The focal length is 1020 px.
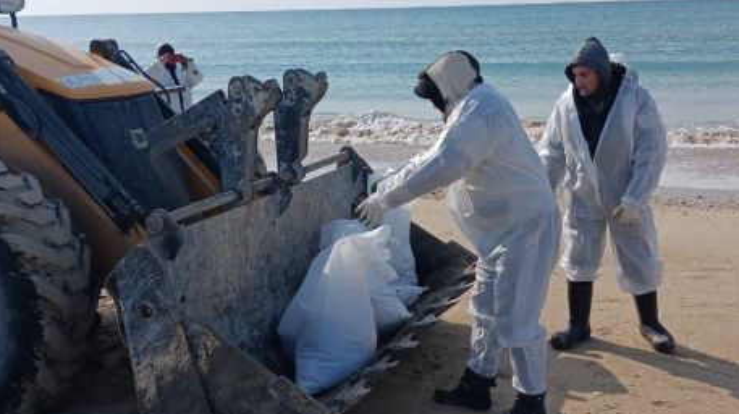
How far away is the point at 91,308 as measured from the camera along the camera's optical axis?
14.9ft

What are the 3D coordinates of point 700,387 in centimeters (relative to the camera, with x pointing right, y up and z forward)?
(176, -96, 536)

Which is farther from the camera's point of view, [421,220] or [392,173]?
[421,220]

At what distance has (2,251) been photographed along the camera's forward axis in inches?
169

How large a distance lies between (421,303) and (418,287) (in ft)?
0.38

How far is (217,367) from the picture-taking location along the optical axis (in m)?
4.02

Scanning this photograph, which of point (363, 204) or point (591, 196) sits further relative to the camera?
point (591, 196)

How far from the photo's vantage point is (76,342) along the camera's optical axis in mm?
4480

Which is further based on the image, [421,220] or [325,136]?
[325,136]

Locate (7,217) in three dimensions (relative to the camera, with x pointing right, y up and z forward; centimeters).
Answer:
(-152, -4, 435)

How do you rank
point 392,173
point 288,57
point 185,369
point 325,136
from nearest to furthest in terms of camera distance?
point 185,369
point 392,173
point 325,136
point 288,57

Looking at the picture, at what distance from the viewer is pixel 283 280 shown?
203 inches

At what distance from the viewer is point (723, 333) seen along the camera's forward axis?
20.3 ft

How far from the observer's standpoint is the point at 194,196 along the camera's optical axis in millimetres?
5405

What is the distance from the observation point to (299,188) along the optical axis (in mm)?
5366

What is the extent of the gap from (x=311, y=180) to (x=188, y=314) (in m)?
1.54

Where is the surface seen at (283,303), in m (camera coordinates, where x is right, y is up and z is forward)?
(-0.43, -0.48, 5.15)

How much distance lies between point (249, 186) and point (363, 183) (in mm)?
1407

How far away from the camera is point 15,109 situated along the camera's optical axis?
15.9ft

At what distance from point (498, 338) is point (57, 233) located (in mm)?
2028

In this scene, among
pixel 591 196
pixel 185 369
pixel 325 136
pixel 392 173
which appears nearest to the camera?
pixel 185 369

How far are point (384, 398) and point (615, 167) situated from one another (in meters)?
1.92

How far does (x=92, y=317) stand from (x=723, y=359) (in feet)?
11.5
